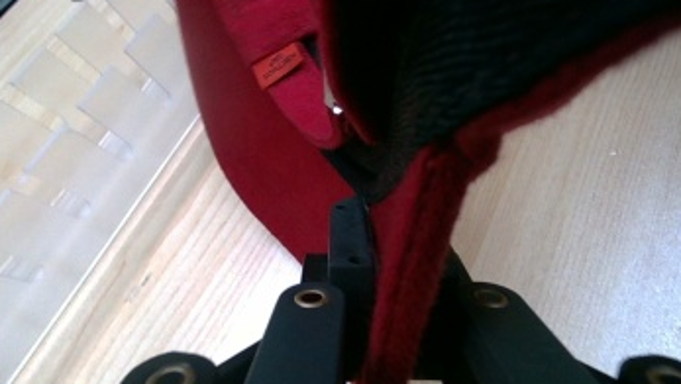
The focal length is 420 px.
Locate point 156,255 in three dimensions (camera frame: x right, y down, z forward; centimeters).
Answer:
(-10.4, 3.6, 23.5)

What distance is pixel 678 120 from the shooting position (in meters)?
0.197

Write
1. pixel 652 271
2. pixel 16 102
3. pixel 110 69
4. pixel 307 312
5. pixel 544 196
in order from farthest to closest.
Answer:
pixel 16 102, pixel 110 69, pixel 544 196, pixel 652 271, pixel 307 312

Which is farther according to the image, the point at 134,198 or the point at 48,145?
the point at 134,198

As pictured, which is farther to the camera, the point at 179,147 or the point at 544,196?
the point at 179,147

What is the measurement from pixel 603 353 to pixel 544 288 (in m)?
0.031

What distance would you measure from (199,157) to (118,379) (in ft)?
0.428

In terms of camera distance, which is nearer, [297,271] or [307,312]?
[307,312]

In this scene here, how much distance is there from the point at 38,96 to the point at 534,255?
282 millimetres

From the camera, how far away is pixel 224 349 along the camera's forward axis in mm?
198

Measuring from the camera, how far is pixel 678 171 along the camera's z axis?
186 millimetres

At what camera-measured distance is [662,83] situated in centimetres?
20.9

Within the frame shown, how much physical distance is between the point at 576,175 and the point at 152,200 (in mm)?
231

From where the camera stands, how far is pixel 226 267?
22.0cm

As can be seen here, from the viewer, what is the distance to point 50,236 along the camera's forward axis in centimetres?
21.1

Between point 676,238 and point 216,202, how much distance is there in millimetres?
220

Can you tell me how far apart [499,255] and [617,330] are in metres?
0.051

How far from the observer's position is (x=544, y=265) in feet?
0.590

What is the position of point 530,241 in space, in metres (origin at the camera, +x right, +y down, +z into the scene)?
(0.084, 0.022, 0.186)

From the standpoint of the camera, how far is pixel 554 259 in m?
0.180

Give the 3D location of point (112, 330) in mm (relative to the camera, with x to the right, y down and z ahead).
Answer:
(-120, 73, 218)

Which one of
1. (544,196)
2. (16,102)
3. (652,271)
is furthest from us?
(16,102)

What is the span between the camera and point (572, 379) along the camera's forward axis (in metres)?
0.053
